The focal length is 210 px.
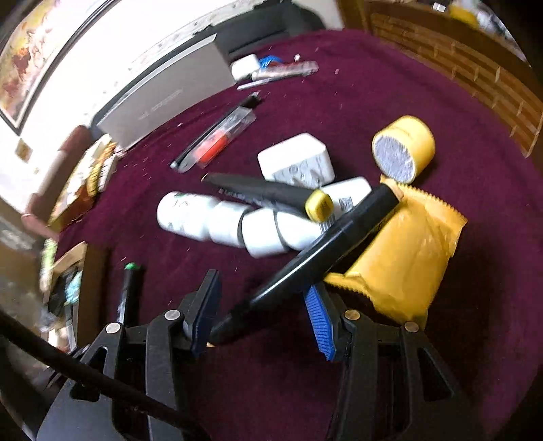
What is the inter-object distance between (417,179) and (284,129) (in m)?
0.136

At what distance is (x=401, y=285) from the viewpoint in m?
0.078

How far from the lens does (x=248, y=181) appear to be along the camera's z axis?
0.127 metres

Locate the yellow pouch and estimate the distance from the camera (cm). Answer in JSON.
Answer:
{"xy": [407, 251], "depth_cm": 8.3}

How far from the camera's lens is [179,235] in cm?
18.3

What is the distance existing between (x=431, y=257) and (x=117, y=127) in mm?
490

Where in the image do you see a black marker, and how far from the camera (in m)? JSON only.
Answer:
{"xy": [326, 244], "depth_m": 0.092}

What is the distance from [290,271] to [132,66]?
1756 millimetres

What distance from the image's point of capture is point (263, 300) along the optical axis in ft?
0.336

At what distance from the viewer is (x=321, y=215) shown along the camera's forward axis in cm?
9.6

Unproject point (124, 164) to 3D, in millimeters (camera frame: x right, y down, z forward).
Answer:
(-272, -116, 340)

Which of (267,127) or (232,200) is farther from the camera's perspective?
(267,127)

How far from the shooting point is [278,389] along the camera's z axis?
9.5 centimetres

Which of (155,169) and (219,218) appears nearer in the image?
(219,218)

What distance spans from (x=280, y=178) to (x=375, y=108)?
0.467 ft

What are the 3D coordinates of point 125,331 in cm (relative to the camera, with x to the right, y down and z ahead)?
(-5.6, 4.5, 6.5)

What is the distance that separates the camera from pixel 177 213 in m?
0.147

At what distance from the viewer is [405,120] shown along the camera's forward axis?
0.108 meters
